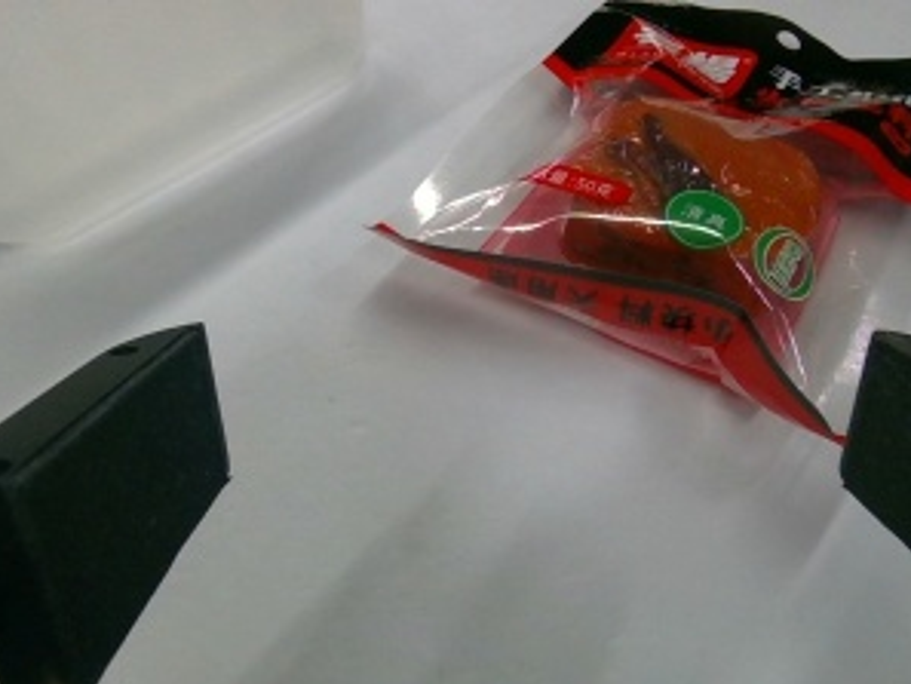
On which side should I place a label so it sits over the packet at pixel (648, 191), right or left?
A. right B. left
Answer: A.
Suppose a robot drags the packet at pixel (648, 191) a little to the right. Relative to the image, is that toward the centre or away from the centre?
A. away from the centre B. toward the centre
Answer: A.
